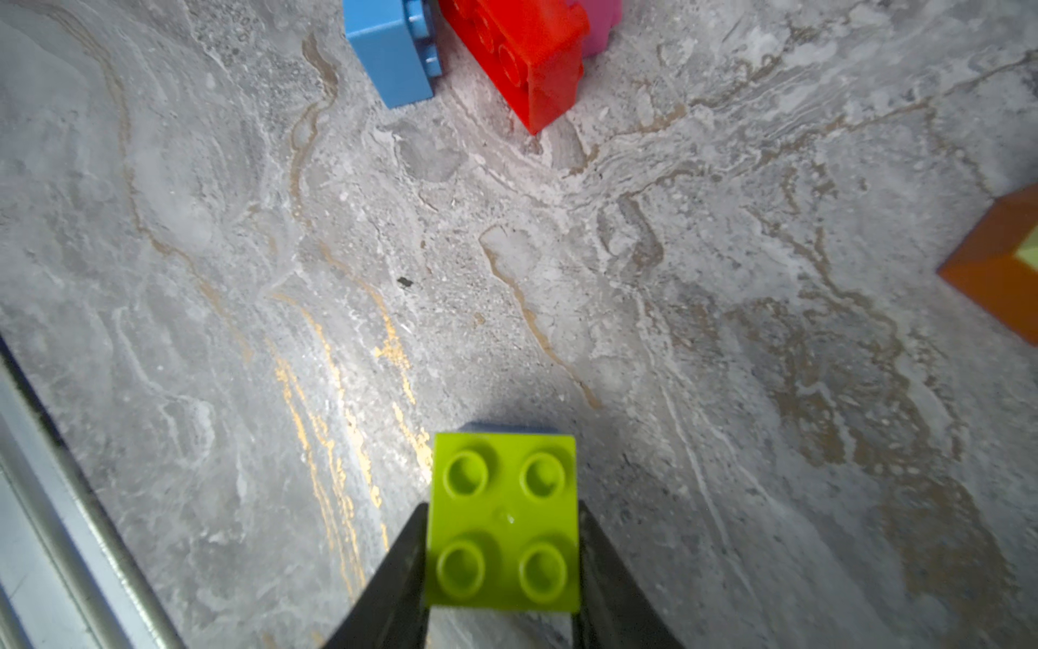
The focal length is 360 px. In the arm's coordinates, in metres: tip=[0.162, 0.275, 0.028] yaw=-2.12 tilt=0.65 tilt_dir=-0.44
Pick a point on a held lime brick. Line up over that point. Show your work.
Held lime brick: pixel (501, 521)
Where the gripper would land: (505, 525)
Offset right in the picture ≈ 0.000 m
Offset up in the picture ≈ 0.007 m
Picture right, in the arm's axes = (cos(yaw), sin(yaw)) = (cos(-2.12), sin(-2.12)) = (-0.522, -0.853)
Picture up, in the arm's axes = (-sin(yaw), cos(yaw)) = (0.853, -0.522)
Move = offset right × picture right + offset up × picture up = 0.000 × (-0.522, -0.853) + 0.007 × (0.853, -0.522) = (0.006, -0.004) m
New position = tip + move = (0.162, 0.275) + (0.006, -0.004) = (0.168, 0.271) m
Distance to move = √(0.006² + (-0.004)²) = 0.007 m
Already lined up (within 0.02 m)? 0.007 < 0.02, so yes
